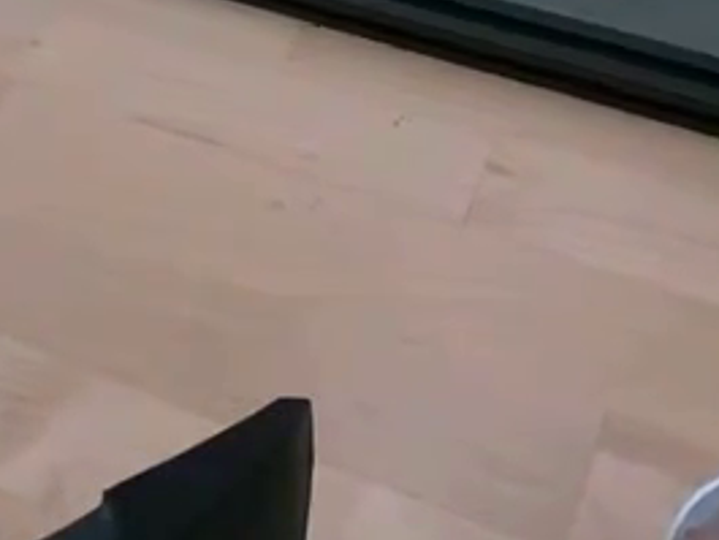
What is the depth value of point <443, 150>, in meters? 0.323 meters.
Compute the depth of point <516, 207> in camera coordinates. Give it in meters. 0.309 meters.
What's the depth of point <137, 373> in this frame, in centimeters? 31.0 centimeters.
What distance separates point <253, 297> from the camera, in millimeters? 314 millimeters.
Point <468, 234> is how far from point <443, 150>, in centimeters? 3.6 centimeters.
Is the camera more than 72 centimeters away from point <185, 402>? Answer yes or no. No.
